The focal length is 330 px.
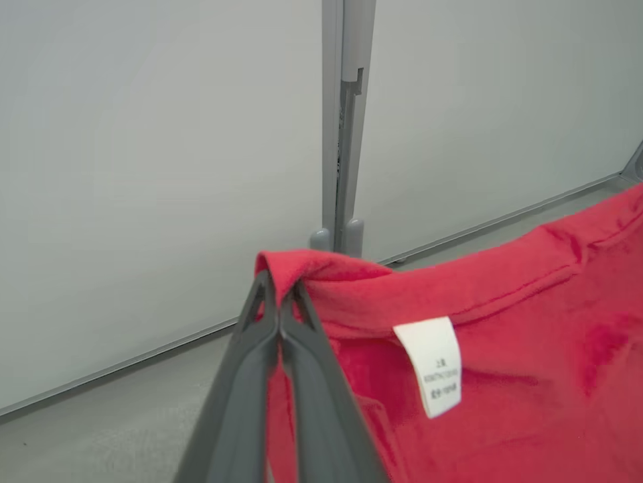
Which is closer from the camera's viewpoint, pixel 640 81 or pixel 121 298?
pixel 121 298

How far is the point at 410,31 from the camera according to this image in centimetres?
40.6

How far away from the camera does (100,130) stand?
0.310m

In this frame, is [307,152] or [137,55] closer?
[137,55]

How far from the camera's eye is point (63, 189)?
326 mm

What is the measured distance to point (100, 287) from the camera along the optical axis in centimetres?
42.7

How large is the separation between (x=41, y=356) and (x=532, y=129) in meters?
0.922

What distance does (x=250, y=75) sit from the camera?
0.350m

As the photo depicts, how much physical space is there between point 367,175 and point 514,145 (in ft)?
1.049

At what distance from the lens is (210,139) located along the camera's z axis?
14.64 inches

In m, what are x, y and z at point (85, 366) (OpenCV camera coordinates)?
(-0.396, 0.212, 0.510)

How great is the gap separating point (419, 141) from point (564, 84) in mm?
301

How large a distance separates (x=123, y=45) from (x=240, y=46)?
112 millimetres

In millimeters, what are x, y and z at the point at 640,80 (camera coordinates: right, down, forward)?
(650, -327, 696)

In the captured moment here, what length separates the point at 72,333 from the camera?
0.454 metres

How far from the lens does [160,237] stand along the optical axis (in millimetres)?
422

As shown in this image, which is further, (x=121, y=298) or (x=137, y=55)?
(x=121, y=298)

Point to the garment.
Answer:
(526, 335)
